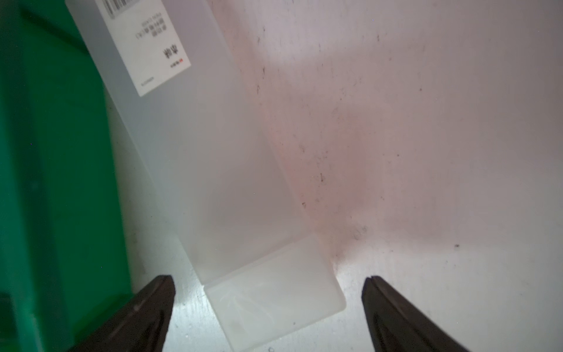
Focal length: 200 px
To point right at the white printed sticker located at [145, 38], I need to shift 72 mm left and 103 mm up.
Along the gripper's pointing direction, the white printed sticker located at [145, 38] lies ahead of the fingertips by 65 mm.
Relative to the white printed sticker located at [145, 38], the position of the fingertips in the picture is lower.
